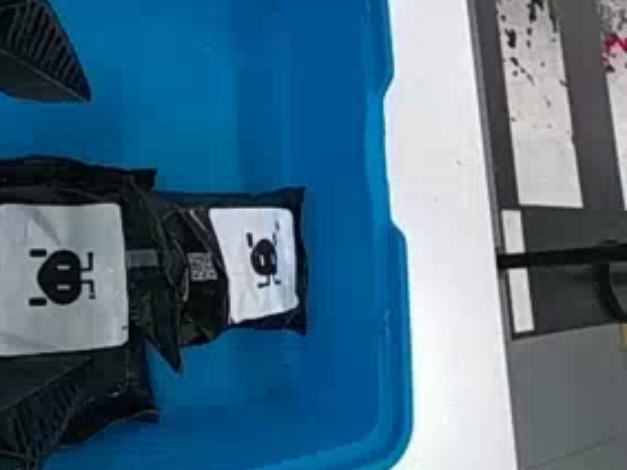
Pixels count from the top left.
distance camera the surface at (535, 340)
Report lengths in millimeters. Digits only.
1712
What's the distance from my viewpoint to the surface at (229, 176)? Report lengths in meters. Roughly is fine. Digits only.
0.29
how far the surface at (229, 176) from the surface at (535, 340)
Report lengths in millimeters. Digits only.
1672
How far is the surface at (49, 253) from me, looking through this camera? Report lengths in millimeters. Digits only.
196
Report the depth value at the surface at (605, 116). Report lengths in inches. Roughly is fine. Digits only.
86
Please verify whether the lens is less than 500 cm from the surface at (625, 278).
Yes
